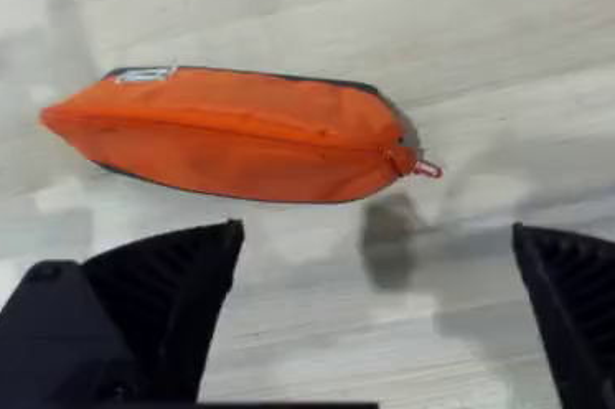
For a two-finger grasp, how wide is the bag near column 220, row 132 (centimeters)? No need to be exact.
About 8 centimeters across.
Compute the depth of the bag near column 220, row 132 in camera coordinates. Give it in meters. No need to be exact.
Depth: 0.35 meters.
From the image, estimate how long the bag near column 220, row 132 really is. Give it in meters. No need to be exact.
Roughly 0.24 meters at its longest.
